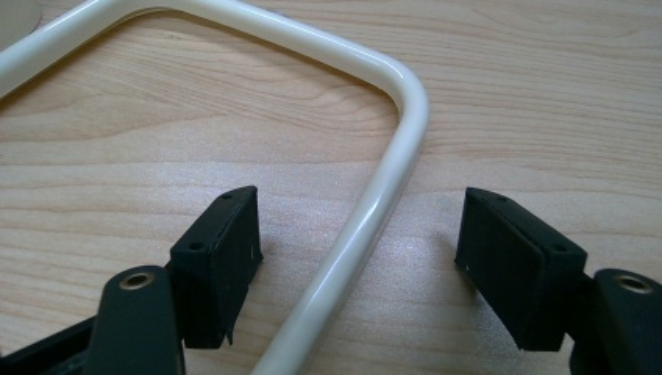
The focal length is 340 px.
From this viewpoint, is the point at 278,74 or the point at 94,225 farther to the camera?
the point at 278,74

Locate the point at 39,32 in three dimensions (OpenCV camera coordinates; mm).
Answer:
(-121, -65, 141)

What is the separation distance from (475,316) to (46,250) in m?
0.13

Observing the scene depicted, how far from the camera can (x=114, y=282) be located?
62mm

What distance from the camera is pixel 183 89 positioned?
0.14 meters

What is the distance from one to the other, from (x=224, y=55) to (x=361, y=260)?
11.4 centimetres

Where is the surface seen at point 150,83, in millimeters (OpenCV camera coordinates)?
(-77, -44, 145)

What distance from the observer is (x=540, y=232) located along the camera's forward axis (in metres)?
0.06

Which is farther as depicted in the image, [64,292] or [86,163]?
[86,163]

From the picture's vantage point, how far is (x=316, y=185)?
120 millimetres

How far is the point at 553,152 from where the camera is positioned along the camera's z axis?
12.7 cm

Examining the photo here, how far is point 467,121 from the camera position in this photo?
135 millimetres

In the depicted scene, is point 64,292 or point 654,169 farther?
point 654,169

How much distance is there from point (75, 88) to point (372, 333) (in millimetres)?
154

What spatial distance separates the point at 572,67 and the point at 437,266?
11.7 cm

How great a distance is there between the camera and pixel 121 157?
126 millimetres

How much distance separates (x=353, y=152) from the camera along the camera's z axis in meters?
0.13

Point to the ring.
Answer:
[381, 194]
